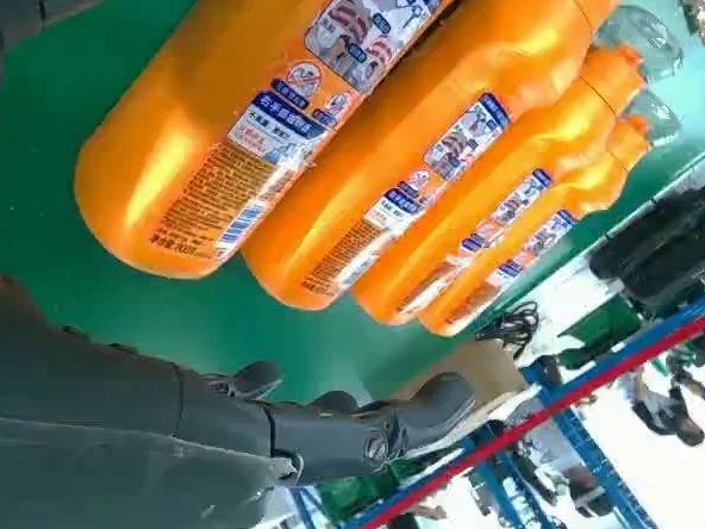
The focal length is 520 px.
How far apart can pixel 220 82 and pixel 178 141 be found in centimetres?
2.9

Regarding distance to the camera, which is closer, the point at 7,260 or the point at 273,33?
the point at 273,33

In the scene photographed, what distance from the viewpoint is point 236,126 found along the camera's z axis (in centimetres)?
20.8

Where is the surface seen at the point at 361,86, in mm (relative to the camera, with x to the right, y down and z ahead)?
(4, -76, 222)

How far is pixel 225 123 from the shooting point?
20.5cm

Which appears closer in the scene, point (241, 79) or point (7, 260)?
point (241, 79)

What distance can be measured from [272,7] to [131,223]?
0.350ft

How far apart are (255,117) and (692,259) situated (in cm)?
85.1

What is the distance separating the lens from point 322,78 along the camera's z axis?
20.9 cm

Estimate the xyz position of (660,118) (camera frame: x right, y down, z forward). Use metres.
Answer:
(0.250, -0.118, 0.422)

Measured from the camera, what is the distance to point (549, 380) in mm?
2208

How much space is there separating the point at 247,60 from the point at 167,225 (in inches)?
3.15

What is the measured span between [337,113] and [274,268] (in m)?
0.12

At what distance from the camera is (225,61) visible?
198 mm

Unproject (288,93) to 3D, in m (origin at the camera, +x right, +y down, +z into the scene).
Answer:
(-0.026, -0.068, 0.207)

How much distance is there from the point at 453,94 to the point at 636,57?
0.528ft

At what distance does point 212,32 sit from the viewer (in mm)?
199

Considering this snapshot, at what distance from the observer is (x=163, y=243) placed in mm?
233

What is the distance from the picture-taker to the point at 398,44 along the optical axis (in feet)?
0.71

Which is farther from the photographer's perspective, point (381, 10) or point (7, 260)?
point (7, 260)

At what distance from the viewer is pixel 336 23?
0.642 ft
